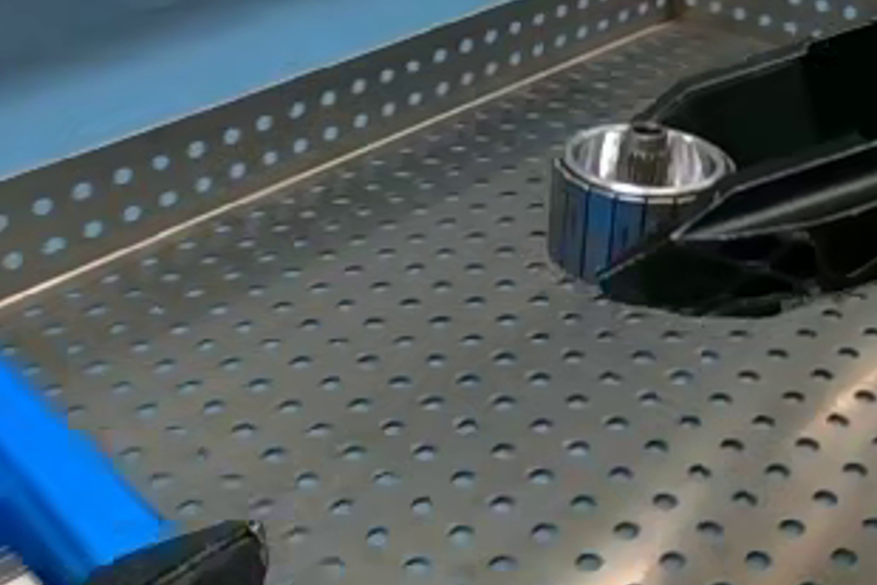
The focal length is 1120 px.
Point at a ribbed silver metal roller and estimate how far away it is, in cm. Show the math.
Location: (623, 179)
Endpoints: (550, 232), (687, 136)
Size in pixels = √((687 − 550)² + (232 − 136)²) = 167 px
True size ≈ 3.1 cm
Depth = focal length × true size / size in pixels = 1120 × 3.1 / 167 = 20.8 cm
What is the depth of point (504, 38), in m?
0.507
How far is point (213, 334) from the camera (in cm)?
37.2
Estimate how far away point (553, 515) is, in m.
0.304
